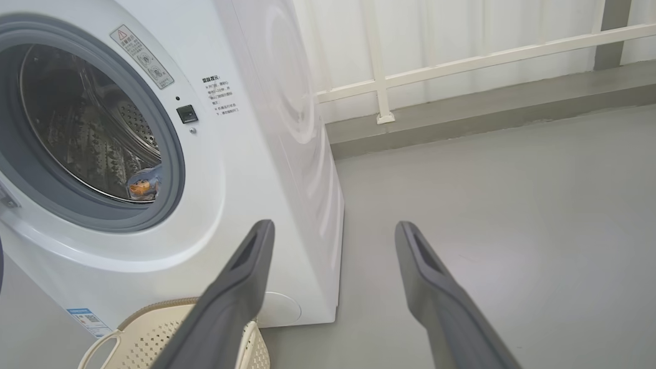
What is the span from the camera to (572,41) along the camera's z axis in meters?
1.147

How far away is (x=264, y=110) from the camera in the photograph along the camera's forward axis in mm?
411

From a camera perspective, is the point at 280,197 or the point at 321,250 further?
the point at 321,250

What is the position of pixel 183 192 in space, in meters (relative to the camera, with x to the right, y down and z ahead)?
(-0.231, 0.014, 0.480)

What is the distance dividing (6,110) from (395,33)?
1184mm

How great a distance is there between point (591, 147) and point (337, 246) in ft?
2.806

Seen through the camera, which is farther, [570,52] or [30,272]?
[570,52]

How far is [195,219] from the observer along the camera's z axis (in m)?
0.500

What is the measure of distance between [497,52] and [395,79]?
1.328 ft

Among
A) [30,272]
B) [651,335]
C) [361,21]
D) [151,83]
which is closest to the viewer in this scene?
[151,83]

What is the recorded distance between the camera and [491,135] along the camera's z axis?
3.782 ft

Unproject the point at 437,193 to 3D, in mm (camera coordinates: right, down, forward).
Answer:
(326, 28, 924)

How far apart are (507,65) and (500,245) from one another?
94.8 cm

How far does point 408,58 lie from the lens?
1275 millimetres

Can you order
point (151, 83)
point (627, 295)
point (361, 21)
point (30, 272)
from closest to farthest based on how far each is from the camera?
point (151, 83) < point (627, 295) < point (30, 272) < point (361, 21)

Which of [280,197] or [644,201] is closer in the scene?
[280,197]

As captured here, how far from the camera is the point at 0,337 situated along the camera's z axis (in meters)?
0.824

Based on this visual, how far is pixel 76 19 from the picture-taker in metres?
0.360

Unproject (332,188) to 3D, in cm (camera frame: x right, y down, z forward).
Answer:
(0.7, 1.2, 80.0)

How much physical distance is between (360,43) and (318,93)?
25.4 cm

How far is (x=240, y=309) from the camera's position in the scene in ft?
0.247

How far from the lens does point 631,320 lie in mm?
479

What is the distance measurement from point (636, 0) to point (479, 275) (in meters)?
1.243
